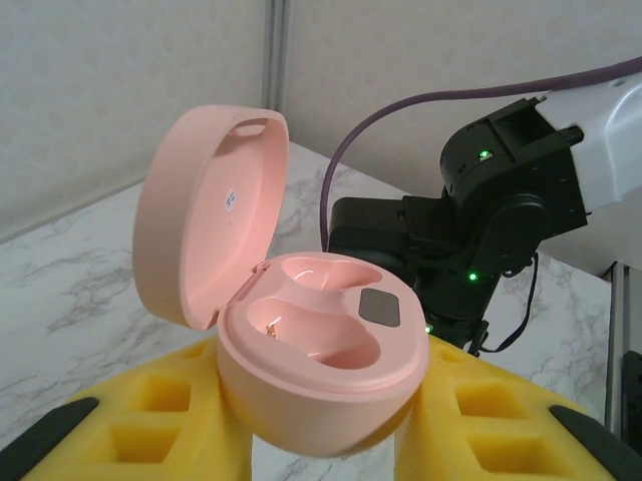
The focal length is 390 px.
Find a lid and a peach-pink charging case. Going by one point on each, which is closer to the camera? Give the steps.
Lid: at (211, 199), depth ≈ 8.0 cm
Peach-pink charging case: at (322, 380), depth ≈ 5.6 cm
Compare the depths: 5.6 < 8.0
Answer: peach-pink charging case
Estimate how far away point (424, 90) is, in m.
0.69
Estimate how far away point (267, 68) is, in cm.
81.6
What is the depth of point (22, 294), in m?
0.44
